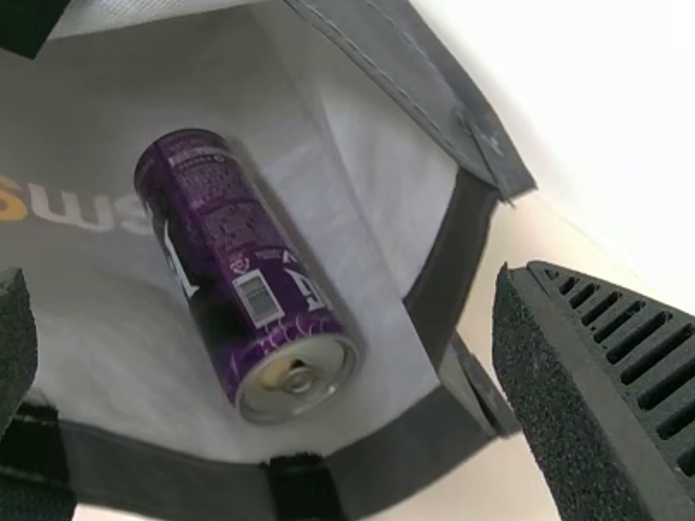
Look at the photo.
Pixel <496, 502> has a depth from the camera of 13 in.
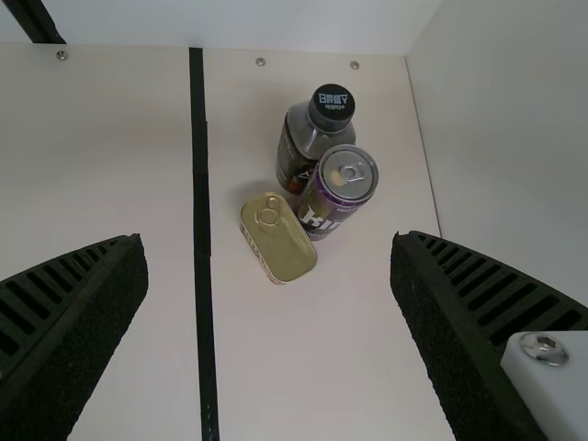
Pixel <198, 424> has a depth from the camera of 15 in.
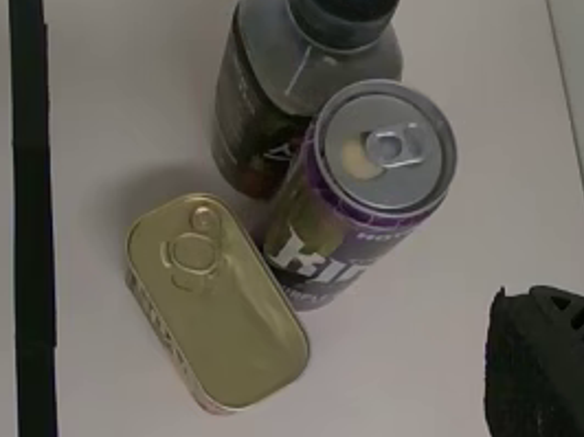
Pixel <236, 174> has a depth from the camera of 17 in.
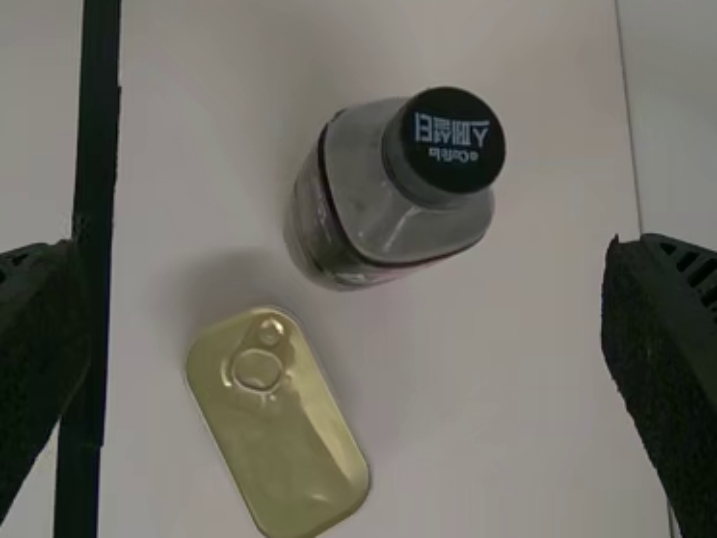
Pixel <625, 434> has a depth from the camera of 17 in.
